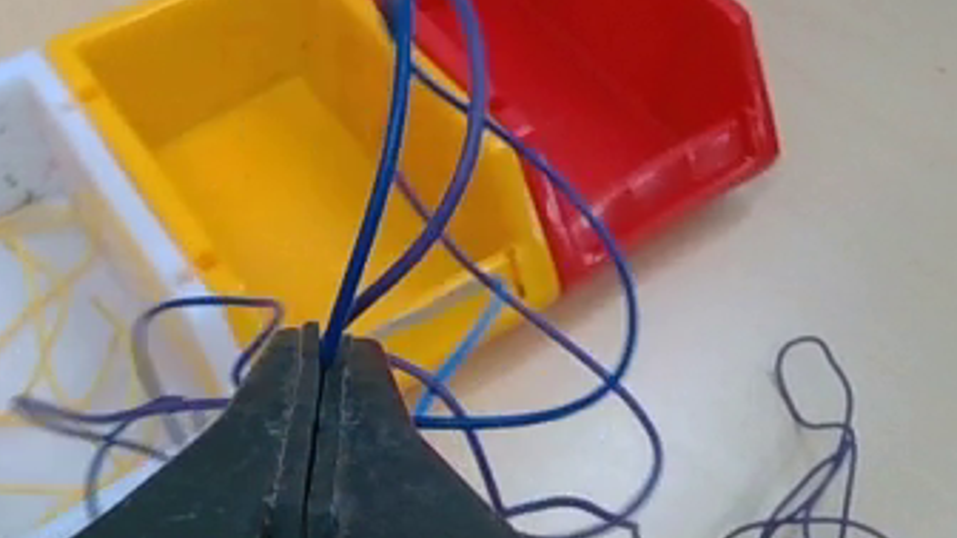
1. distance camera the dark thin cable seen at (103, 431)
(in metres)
0.417 m
